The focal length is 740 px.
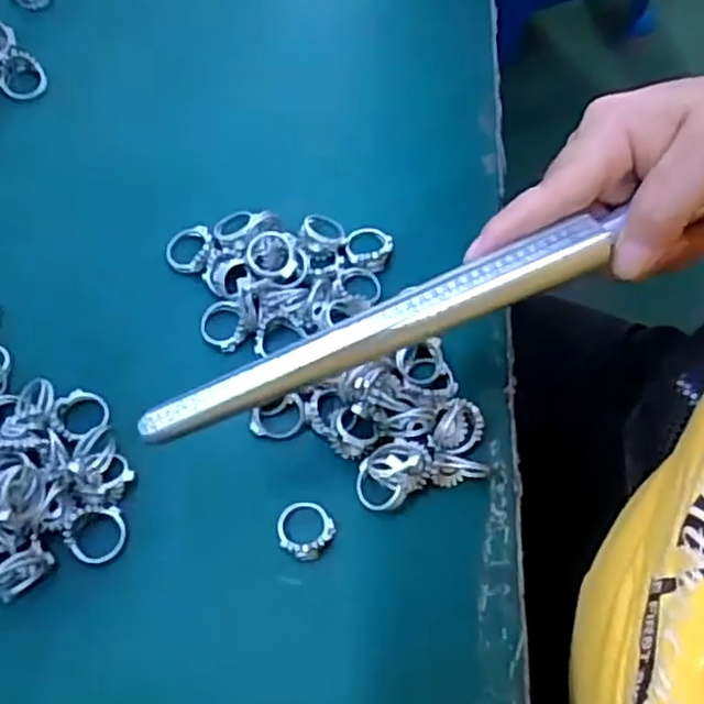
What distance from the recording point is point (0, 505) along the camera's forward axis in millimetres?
270

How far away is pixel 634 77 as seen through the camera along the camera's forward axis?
1276mm

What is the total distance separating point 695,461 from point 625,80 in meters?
1.191

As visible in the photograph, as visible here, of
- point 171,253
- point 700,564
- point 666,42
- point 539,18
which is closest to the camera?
point 700,564

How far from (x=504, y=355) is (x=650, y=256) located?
0.076 meters

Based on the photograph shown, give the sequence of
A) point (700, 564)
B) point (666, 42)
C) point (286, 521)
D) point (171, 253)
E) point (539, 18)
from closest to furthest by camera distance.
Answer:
point (700, 564)
point (286, 521)
point (171, 253)
point (539, 18)
point (666, 42)

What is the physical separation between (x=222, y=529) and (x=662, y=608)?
0.167 meters

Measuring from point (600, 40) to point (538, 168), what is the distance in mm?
235

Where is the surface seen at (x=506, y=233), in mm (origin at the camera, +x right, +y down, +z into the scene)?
(59, -45, 283)

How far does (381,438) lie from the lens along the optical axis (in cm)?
30.4

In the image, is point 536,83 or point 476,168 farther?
point 536,83

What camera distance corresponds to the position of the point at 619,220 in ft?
0.958

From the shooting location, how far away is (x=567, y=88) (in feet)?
4.084

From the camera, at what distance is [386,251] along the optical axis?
33.8 centimetres

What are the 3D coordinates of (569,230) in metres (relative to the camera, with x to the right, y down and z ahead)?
(0.082, -0.046, 0.282)

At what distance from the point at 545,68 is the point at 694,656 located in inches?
45.14

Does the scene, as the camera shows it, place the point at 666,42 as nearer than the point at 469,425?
No

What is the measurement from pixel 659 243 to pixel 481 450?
0.106m

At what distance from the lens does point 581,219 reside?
0.287 meters

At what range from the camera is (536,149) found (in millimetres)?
1315

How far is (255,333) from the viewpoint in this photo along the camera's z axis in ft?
1.057

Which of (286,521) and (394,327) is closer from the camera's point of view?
(394,327)

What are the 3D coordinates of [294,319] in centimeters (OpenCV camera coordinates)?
(-2.5, -1.4, 32.8)
